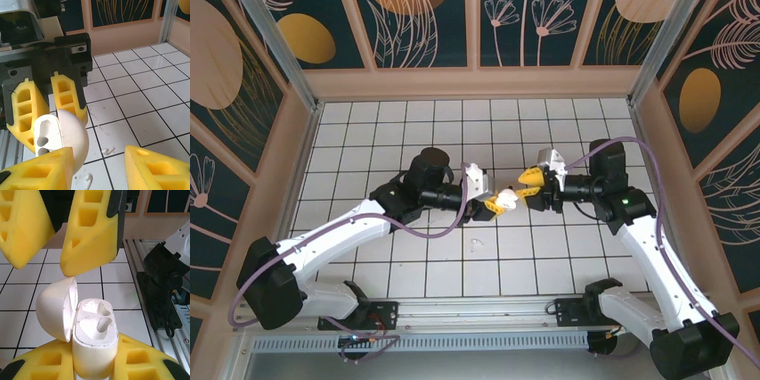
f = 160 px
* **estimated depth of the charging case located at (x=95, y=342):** 63 mm
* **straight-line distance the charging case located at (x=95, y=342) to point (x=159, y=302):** 392 mm
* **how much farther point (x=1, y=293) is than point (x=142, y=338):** 85 mm
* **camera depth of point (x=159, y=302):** 415 mm
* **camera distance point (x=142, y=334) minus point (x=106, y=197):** 286 mm
